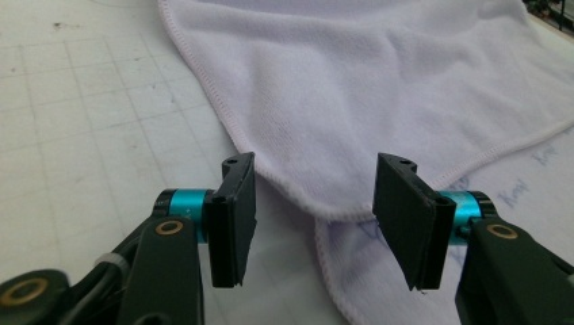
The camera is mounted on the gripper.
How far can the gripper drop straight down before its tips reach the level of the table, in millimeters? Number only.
21
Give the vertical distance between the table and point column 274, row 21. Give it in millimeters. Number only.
19
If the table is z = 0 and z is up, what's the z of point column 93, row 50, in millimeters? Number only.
0
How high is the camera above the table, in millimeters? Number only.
111
